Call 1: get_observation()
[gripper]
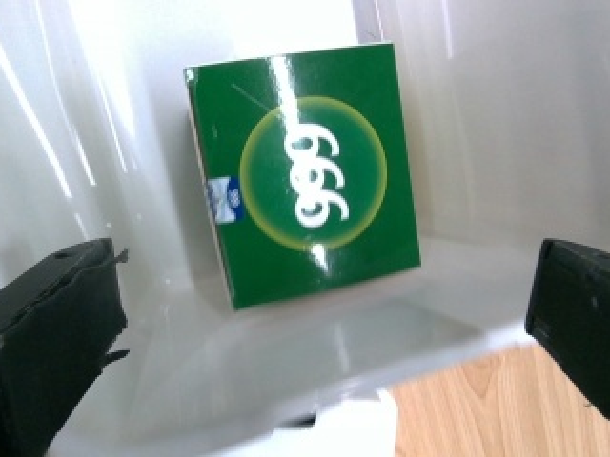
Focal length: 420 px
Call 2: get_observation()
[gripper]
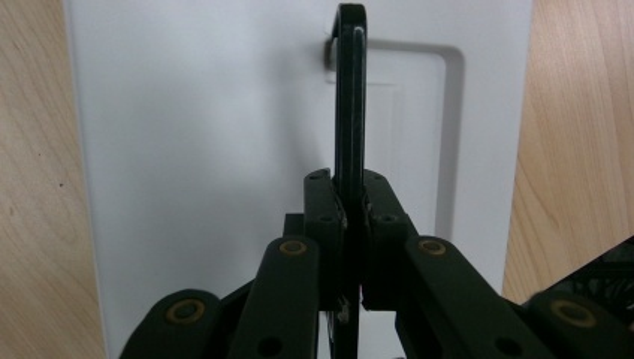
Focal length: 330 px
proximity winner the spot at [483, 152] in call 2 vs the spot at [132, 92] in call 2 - The spot at [132, 92] in call 2.
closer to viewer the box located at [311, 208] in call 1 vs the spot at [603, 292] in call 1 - The spot at [603, 292] in call 1.
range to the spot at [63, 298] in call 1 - 6.9 centimeters.
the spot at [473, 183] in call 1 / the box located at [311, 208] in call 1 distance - 14.3 centimeters.
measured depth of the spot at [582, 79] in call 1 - 26.4 centimeters.
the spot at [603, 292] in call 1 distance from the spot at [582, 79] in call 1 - 25.0 centimeters.
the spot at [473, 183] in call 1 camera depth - 25.5 centimeters.
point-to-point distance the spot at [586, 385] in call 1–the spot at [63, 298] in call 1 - 9.5 centimeters.
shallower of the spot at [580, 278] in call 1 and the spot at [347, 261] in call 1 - The spot at [580, 278] in call 1.
